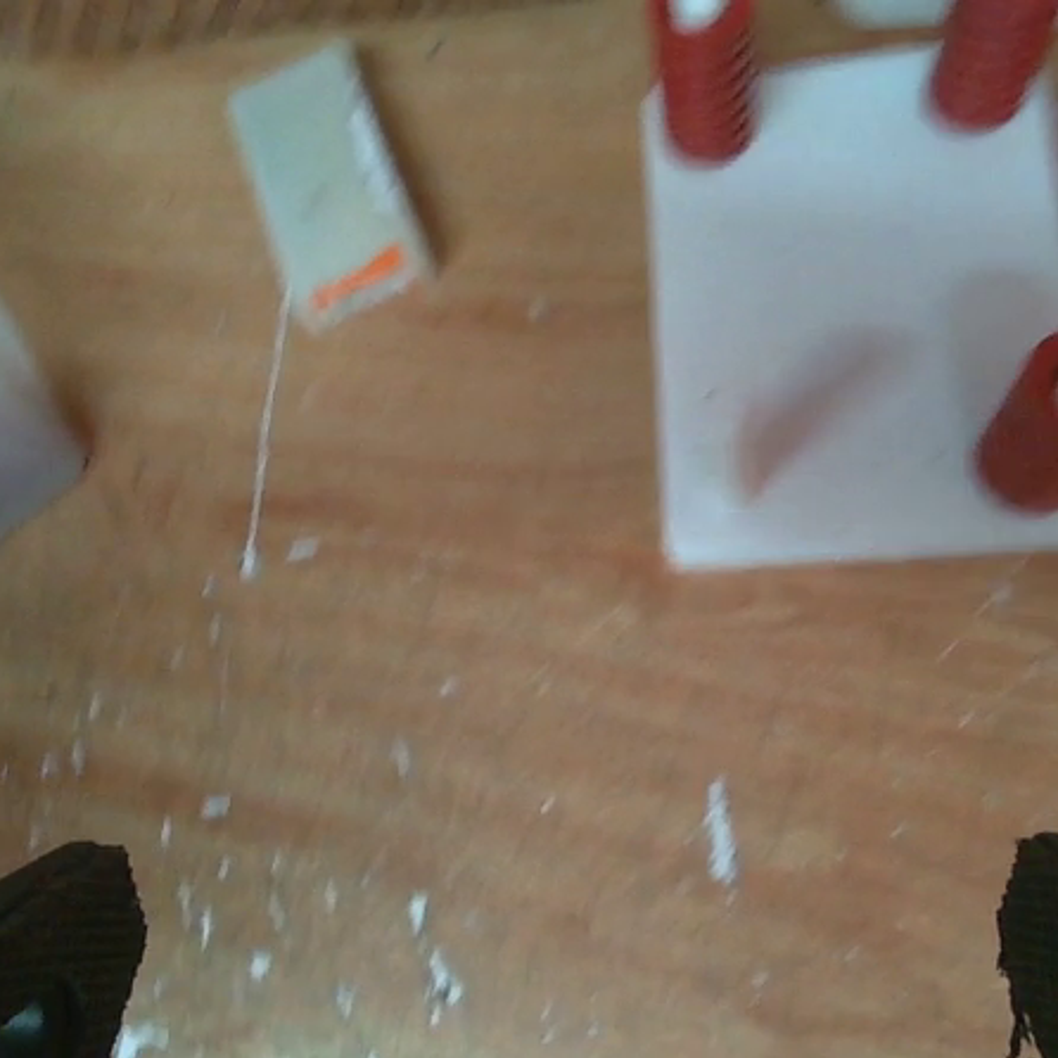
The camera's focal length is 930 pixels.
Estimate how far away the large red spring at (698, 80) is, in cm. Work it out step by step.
Real size ≈ 2.8 cm
Opposite edges: (661, 82), (755, 78)
Apparent size = √((755 − 661)² + (82 − 78)²) = 94 px
Distance from the camera = focal length × real size / apparent size = 930 × 2.8 / 94 = 27.7 cm
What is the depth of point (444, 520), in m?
0.30
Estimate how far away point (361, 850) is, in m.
0.28
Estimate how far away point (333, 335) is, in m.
0.32
